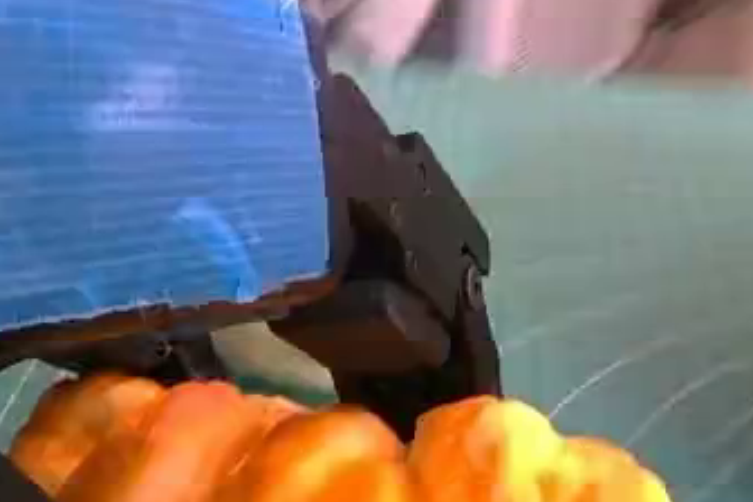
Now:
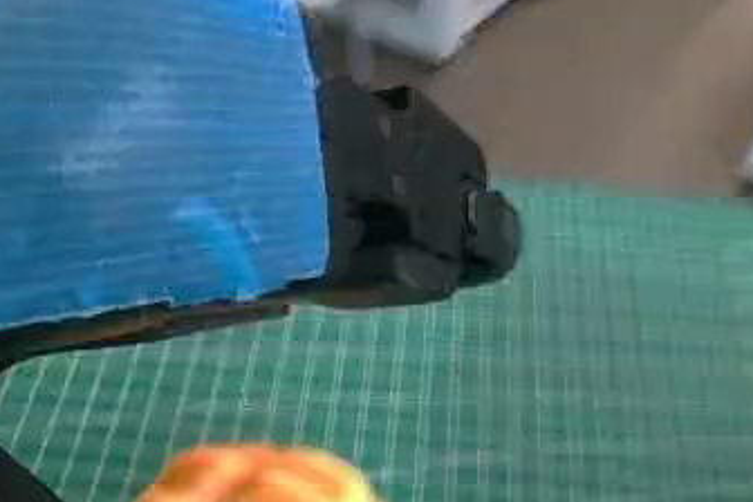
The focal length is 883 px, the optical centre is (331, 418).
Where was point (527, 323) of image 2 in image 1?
[538, 163]
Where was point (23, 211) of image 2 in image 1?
on the gripper
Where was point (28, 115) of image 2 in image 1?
on the gripper
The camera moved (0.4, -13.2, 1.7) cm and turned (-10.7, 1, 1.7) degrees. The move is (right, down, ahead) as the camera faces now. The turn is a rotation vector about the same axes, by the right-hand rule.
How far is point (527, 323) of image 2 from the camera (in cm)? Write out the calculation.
Match in image 1: (538, 163)
Lens distortion: small
Without the rotation = (538, 163) rotated by (10.7, -1, -1.7) degrees = (526, -33)
Shift in y = -33 - 323 = -356 px
Pixels from centre = -33 - 418 = -451 px
Depth = (focal length * move down - pixels from centre * move ahead) / shift = (883 * (-13.2) - (-451) * 1.7) / (-356) = (-11655.6 - (-766.7)) / (-356) = -10888.9 / (-356) = 30.6 cm
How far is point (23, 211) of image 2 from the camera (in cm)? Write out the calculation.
Match in image 1: it moves with the camera, so can't triangulate
Estimated depth: about 6.2 cm
